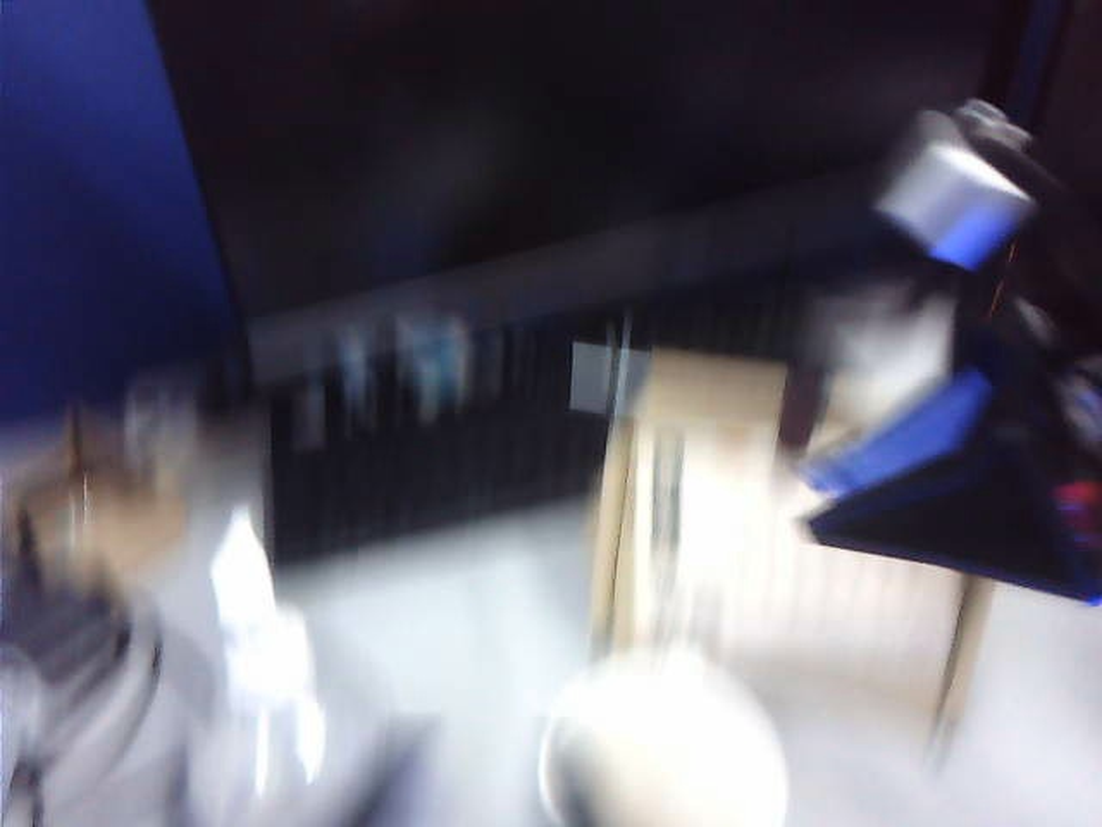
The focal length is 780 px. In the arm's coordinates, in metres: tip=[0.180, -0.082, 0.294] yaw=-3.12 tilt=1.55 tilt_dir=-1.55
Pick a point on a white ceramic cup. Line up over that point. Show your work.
White ceramic cup: pixel (663, 750)
Where the gripper would land: below the image
Gap right in the image ≈ 0.043 m
Gap up in the image ≈ 0.204 m
Image right, in the arm's axes = (cos(yaw), sin(yaw)) = (cos(-3.12), sin(-3.12)) = (-1.000, -0.022)
Image up, in the arm's axes = (-sin(yaw), cos(yaw)) = (0.022, -1.000)
Move = gap right × image right + gap up × image up = 0.043 × (-1.000, -0.022) + 0.204 × (0.022, -1.000) = (-0.039, -0.205) m
New position = tip + move = (0.180, -0.082) + (-0.039, -0.205) = (0.141, -0.287) m
Distance to move = √((-0.039)² + (-0.205)²) = 0.209 m
Lined up to begin with (within 0.02 m)? 0.209 ≥ 0.02, so no
